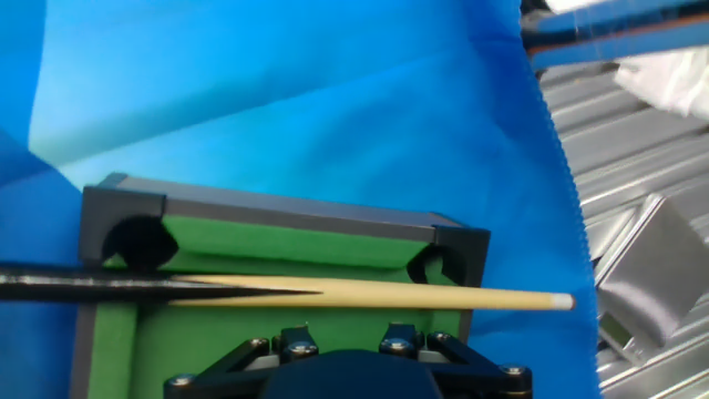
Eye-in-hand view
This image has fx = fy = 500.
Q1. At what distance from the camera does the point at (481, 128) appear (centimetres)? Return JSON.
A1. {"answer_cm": 38.4}

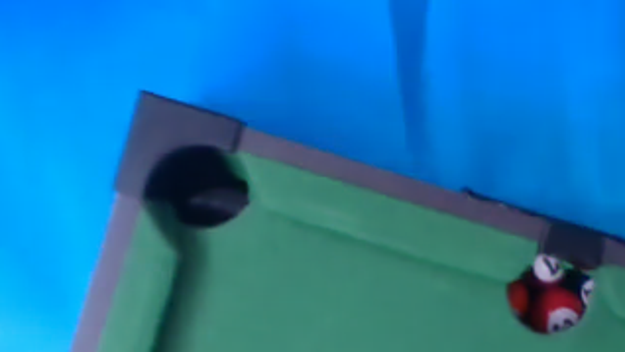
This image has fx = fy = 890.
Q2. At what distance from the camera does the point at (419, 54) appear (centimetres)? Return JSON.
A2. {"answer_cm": 40.8}

